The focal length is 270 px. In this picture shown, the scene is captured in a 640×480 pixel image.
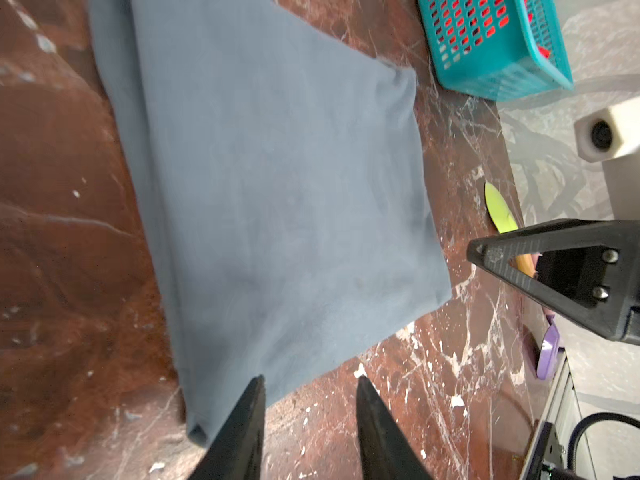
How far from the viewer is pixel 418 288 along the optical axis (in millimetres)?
234

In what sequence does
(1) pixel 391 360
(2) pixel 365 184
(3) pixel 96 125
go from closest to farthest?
1. (3) pixel 96 125
2. (2) pixel 365 184
3. (1) pixel 391 360

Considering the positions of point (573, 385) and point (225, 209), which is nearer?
point (225, 209)

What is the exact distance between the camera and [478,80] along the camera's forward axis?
359 mm

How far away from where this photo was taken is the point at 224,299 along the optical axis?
0.425 ft

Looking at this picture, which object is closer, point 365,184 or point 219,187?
point 219,187

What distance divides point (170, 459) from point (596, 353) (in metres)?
0.77

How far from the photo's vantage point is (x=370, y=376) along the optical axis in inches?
8.13

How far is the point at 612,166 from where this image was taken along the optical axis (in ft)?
0.62

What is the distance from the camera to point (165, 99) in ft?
0.40

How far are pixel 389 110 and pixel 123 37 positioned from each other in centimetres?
18.1

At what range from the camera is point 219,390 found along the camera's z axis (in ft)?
0.41

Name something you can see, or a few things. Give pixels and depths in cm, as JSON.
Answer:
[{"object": "grey cloth", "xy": [281, 187], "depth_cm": 14.4}]

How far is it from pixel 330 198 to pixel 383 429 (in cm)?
11.9

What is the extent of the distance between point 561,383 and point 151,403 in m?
0.70

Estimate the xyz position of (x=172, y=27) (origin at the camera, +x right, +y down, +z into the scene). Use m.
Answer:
(-0.071, -0.095, 0.125)

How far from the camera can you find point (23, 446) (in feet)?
0.30

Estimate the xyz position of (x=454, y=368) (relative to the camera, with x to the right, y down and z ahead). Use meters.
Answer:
(0.142, 0.128, 0.292)
